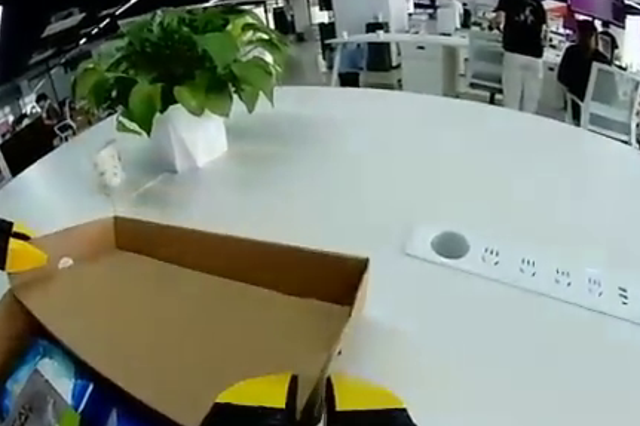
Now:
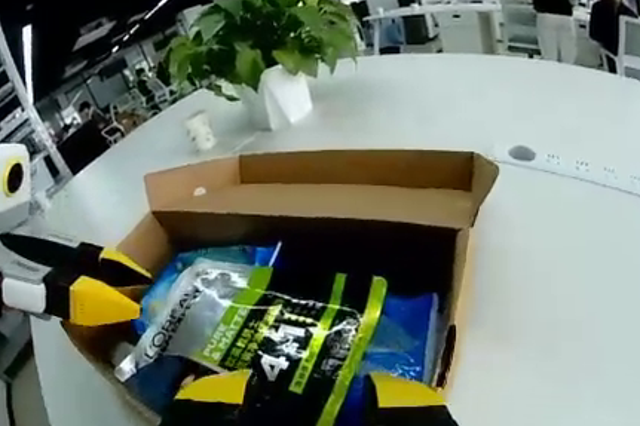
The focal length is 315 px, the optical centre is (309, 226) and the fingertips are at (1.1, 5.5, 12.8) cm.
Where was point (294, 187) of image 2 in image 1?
[169, 268]
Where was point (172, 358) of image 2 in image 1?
out of view
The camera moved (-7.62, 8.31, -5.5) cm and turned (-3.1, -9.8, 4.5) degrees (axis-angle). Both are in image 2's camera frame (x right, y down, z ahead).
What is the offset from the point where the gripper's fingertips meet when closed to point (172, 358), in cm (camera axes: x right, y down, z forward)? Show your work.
Same point in image 1: out of view, so can't triangulate
Depth by eye ≈ 17.5 cm
Right of the camera ≈ -8.7 cm
Down from the camera ≈ 8.4 cm
Offset = (right, down, depth) − fingertips = (-8.7, 8.4, 17.5) − (1.1, 5.5, 12.8) = (-9.8, 2.9, 4.7) cm
Is that point where the fingertips would close? no
